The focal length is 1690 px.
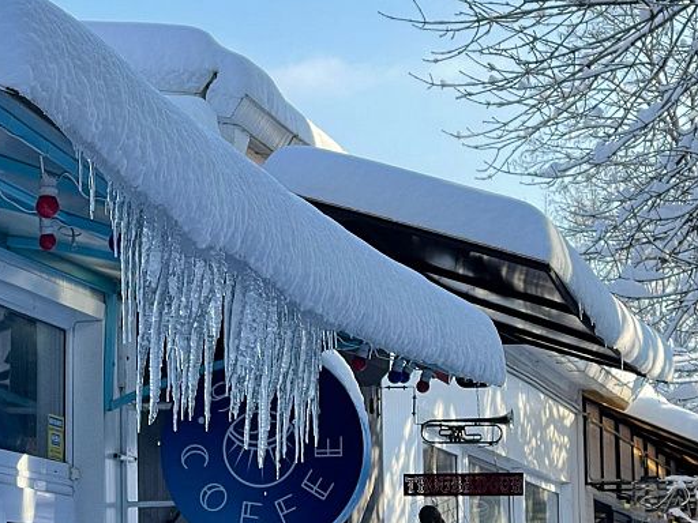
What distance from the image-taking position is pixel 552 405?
1674 cm

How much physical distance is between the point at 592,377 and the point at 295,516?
11.3 m

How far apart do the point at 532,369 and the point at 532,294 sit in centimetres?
814

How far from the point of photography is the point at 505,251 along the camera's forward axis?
689 centimetres

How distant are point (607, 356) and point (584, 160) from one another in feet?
3.77

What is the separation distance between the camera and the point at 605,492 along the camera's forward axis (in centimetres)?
1968

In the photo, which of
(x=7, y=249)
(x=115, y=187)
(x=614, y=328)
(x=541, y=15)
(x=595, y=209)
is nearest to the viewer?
(x=115, y=187)

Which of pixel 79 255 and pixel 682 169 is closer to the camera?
pixel 79 255

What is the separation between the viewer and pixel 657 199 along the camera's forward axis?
988cm

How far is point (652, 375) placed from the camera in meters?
8.85

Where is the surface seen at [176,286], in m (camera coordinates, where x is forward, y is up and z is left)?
(3.56, -0.05, 0.36)

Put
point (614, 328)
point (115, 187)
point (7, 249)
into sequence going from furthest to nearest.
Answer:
point (614, 328) → point (7, 249) → point (115, 187)

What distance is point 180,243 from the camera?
10.9 feet

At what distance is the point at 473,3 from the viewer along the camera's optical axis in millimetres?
8886

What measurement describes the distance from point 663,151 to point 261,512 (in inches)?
158

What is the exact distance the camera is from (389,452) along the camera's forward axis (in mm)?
10601

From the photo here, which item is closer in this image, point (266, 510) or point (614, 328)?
point (266, 510)

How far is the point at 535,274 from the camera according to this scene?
285 inches

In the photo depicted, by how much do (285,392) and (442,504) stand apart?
26.3 ft

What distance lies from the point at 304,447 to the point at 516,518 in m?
8.80

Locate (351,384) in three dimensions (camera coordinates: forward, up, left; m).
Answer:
(6.73, -0.49, -0.01)

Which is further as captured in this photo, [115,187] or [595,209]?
[595,209]

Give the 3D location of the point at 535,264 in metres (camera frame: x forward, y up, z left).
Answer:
(6.83, -0.01, -0.75)
